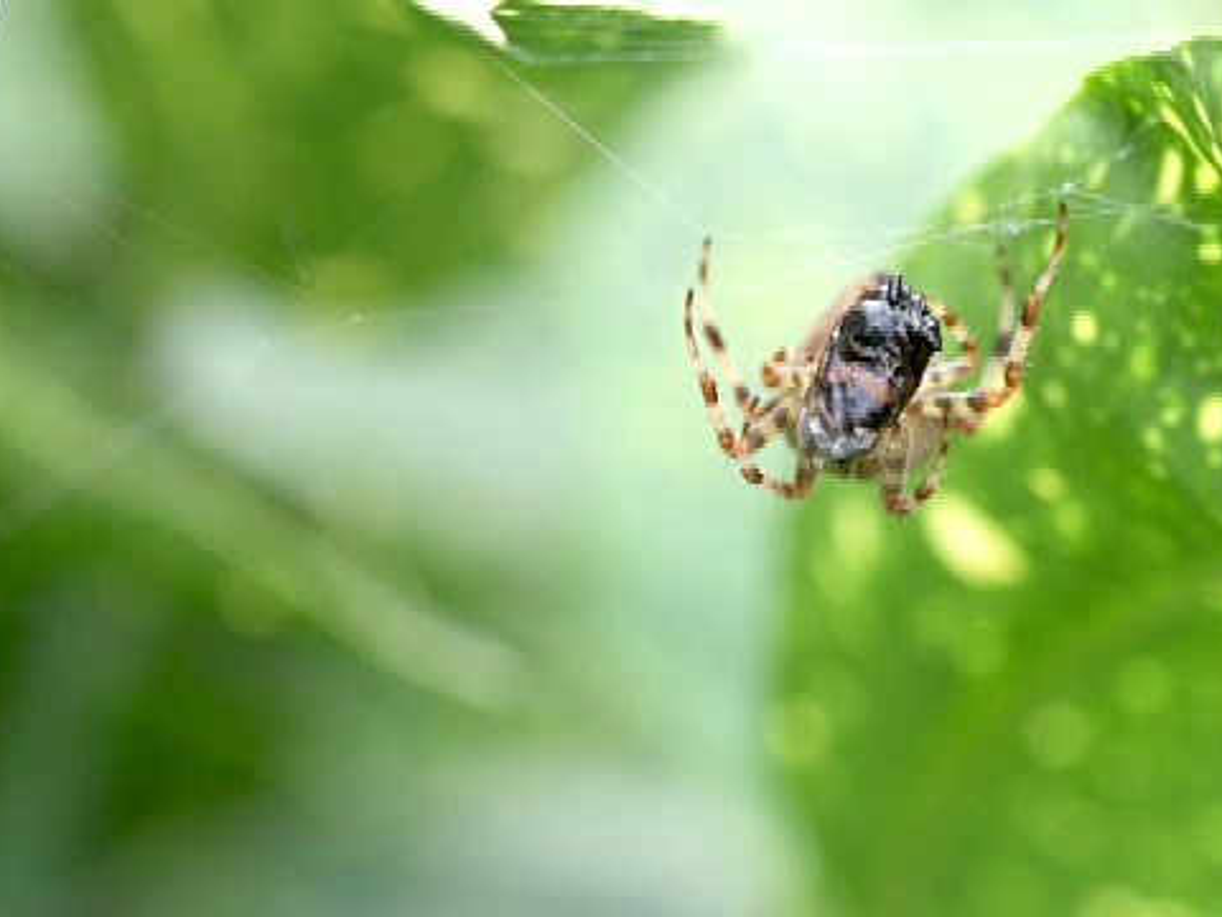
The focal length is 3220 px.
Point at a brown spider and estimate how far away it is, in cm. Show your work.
Location: (871, 380)
Edges: (714, 421), (1034, 329)
Size in pixels = √((1034 − 714)² + (421 − 329)²) = 333 px
Actual size ≈ 1.6 cm
Depth = focal length × actual size ÷ size in pixels = 3220 × 1.6 ÷ 333 = 15.5 cm
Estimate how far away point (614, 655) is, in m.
0.166
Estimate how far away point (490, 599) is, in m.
0.164
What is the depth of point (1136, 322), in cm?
12.7
